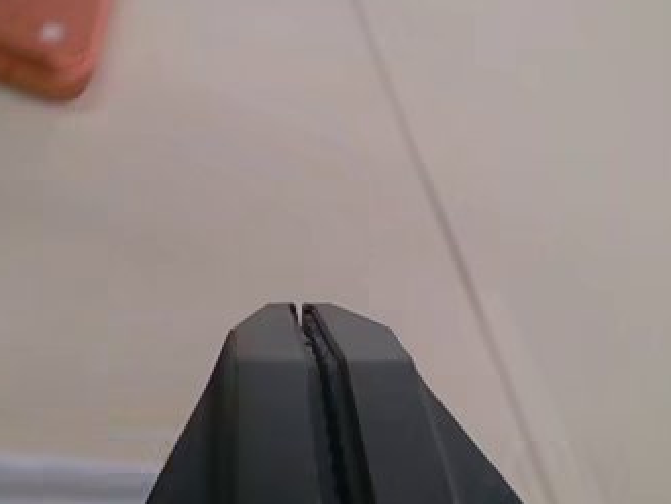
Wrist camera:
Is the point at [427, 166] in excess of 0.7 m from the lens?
no
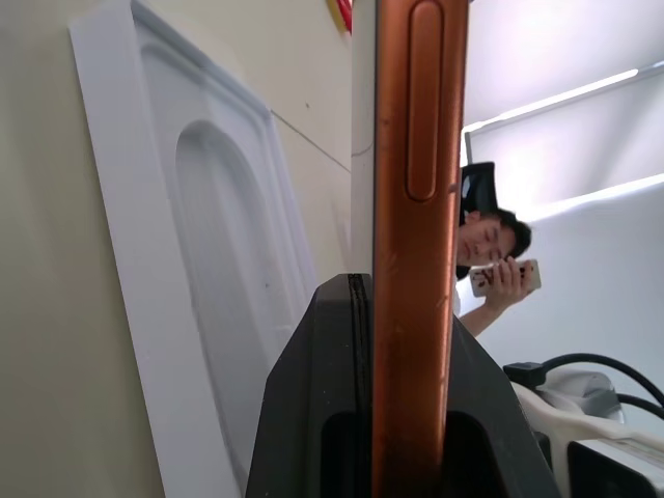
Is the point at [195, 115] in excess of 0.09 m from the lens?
yes
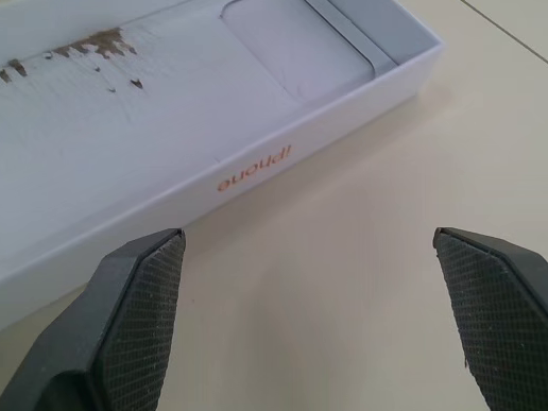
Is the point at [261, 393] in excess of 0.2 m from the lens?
no
